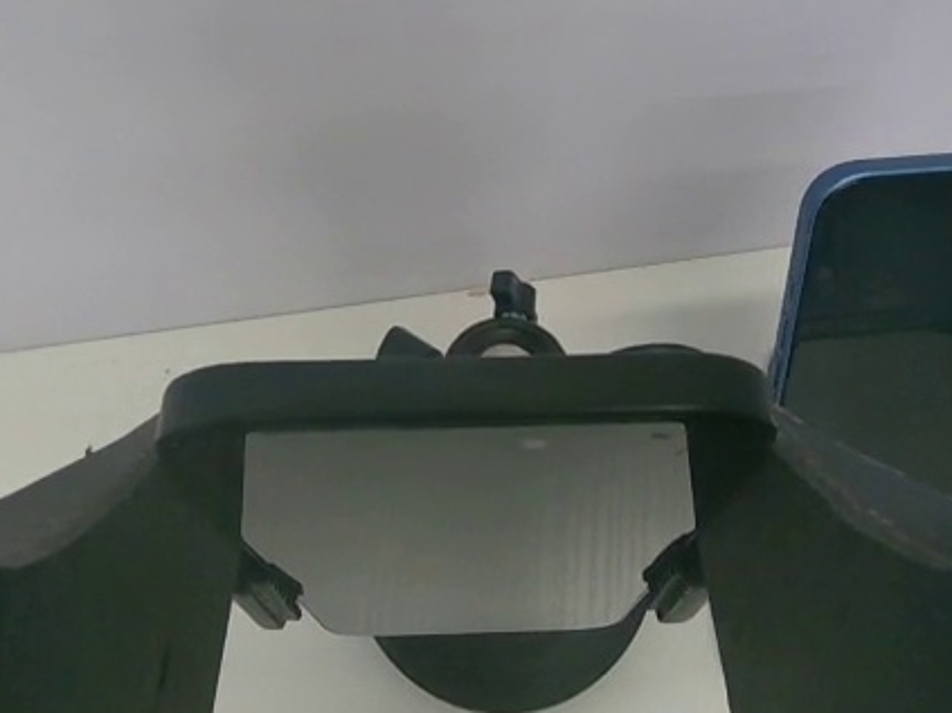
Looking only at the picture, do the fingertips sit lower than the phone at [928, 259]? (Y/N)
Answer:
Y.
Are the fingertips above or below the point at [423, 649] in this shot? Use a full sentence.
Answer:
In the shot, the fingertips are above the point at [423, 649].
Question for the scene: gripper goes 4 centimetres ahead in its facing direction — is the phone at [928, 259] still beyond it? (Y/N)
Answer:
Y
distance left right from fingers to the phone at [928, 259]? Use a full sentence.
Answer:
The lateral offset of the phone at [928, 259] from the gripper fingertips is 11.3 centimetres right.
